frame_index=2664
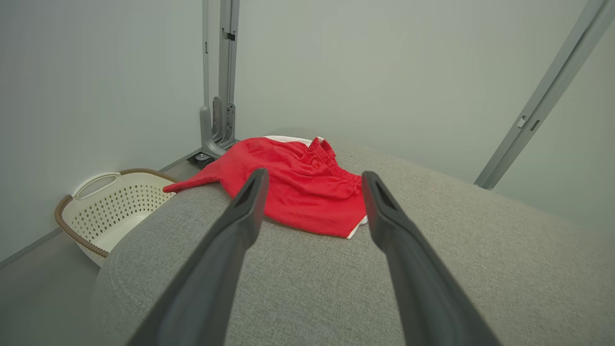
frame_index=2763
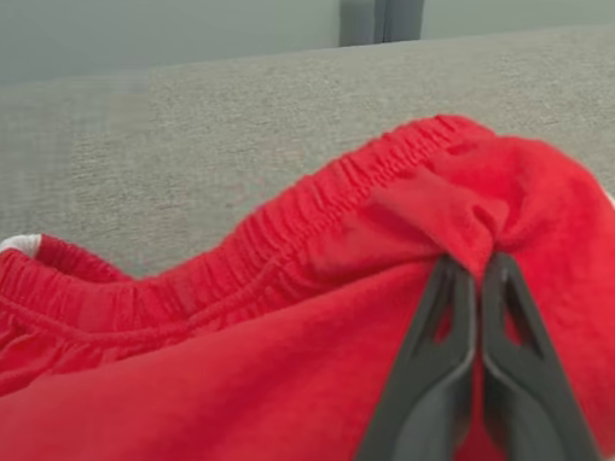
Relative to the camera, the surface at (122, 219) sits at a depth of 0.234 metres.
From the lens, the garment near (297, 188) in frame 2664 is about 0.308 metres away.
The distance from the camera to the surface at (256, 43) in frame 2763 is 0.622 metres.
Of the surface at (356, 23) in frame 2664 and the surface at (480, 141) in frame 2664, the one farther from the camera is the surface at (480, 141) in frame 2664.
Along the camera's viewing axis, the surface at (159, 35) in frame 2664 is 0.539 metres out.
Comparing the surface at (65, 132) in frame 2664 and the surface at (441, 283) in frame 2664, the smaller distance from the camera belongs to the surface at (441, 283) in frame 2664.
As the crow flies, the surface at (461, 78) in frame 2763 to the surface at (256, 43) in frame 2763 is 0.375 metres.
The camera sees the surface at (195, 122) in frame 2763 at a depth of 0.265 metres.
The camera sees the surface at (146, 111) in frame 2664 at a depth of 0.577 metres.
